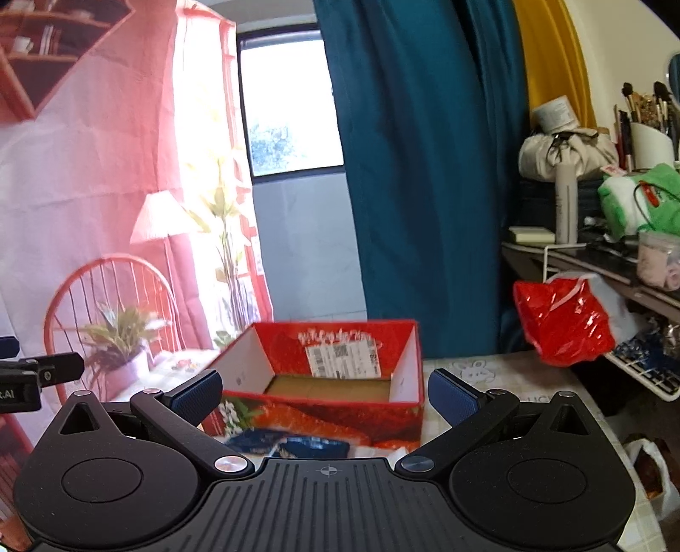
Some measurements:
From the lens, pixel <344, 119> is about 542 mm away.
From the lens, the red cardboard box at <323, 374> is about 582 mm away.
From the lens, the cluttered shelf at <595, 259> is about 361 mm away.
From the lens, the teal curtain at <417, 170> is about 514 mm away.
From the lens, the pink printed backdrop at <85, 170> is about 497 mm away.
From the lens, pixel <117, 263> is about 611 mm away.
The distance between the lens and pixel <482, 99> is 424 mm.
